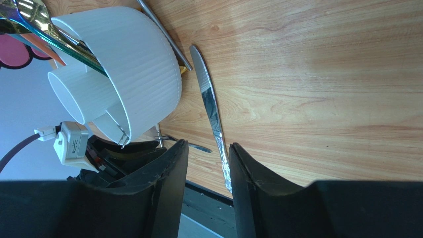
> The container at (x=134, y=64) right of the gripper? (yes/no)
No
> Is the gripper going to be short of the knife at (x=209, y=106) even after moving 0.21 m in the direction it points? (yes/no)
No
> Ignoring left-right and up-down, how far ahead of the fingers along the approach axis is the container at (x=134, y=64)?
The container at (x=134, y=64): 0.086 m.
